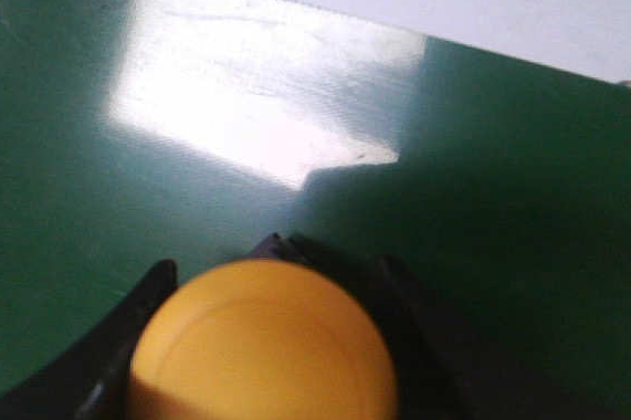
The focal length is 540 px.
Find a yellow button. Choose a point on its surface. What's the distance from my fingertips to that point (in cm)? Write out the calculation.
Where the fingertips would meet: pixel (288, 302), depth ≈ 11.7 cm
Yellow button: pixel (259, 347), depth ≈ 6.9 cm
Ahead = object depth − fingertip depth = 6.9 − 11.7 = -4.8 cm
Right of the fingertips ≈ -0.5 cm
Down from the fingertips ≈ -0.7 cm
Distance = √(ahead² + right² + down²) = √((-4.8)² + (-0.5)² + (-0.7)²) = 4.9 cm
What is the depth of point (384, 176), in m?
0.151
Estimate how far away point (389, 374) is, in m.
0.073
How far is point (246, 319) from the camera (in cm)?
7.2
